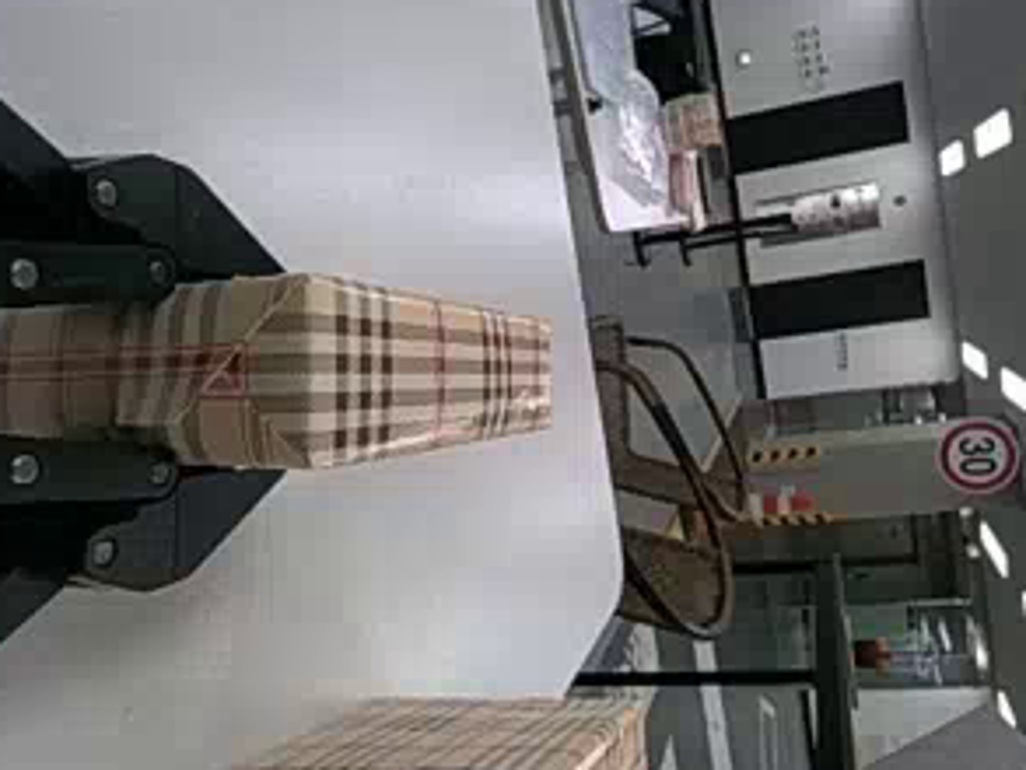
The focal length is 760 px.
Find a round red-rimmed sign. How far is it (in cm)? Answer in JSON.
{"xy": [982, 456], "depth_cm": 446.0}
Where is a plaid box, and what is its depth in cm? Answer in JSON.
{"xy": [414, 747], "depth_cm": 22.9}
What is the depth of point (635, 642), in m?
3.692
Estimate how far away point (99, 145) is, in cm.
21.8
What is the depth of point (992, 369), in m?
8.013
